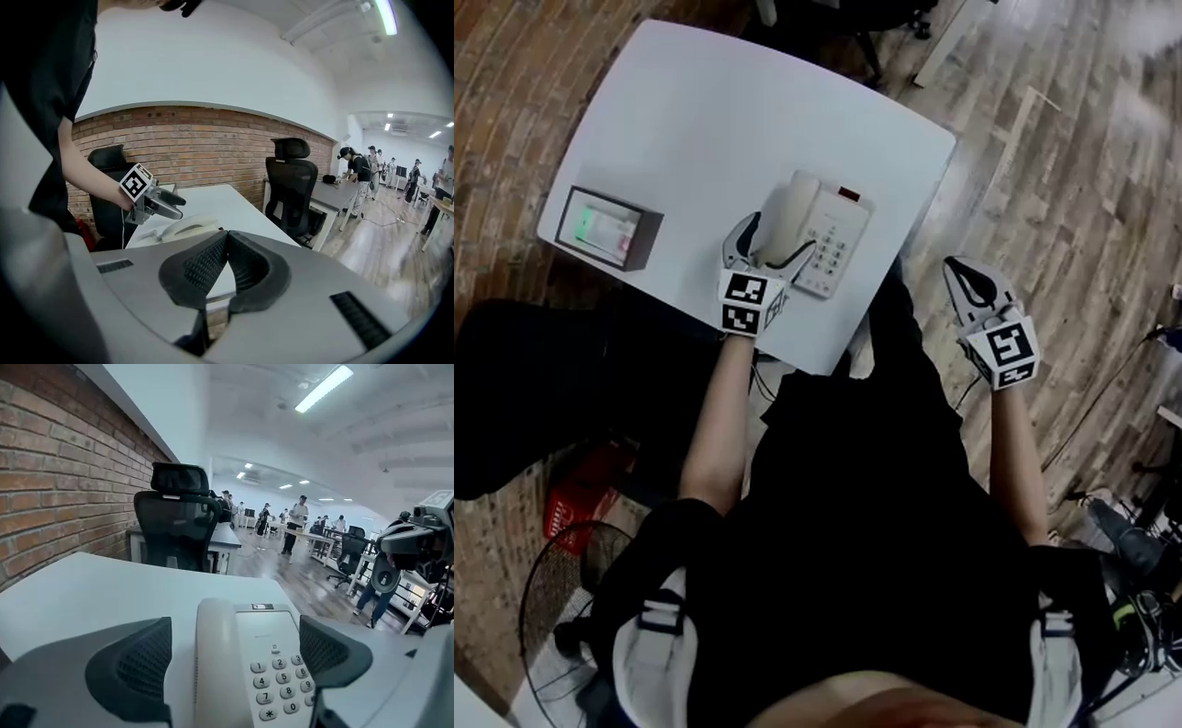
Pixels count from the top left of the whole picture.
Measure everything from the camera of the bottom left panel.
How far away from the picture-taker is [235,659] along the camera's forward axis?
0.394 feet

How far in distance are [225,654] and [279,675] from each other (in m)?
0.08

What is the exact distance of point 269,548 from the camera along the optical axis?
4223 millimetres

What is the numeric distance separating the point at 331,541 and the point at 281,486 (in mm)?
3030

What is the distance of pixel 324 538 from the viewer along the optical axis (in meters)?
3.08

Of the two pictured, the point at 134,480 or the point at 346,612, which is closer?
the point at 134,480

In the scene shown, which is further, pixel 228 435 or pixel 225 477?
pixel 225 477

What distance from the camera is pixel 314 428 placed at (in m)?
2.40

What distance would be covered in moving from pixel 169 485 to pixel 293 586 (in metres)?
2.11

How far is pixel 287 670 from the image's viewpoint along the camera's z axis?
13.0 centimetres

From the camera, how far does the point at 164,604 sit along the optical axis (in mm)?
289

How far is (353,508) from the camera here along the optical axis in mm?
3958

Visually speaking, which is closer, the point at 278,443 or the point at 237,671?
the point at 237,671

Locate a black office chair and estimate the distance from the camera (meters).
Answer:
[175,529], 0.798 meters

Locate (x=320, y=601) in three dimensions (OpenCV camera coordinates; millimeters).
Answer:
(1312, 787, 1625)

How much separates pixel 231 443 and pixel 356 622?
3.83m

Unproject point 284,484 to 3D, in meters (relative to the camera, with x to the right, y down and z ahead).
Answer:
(2.243, -2.461, 4.919)

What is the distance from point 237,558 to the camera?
9.727 feet
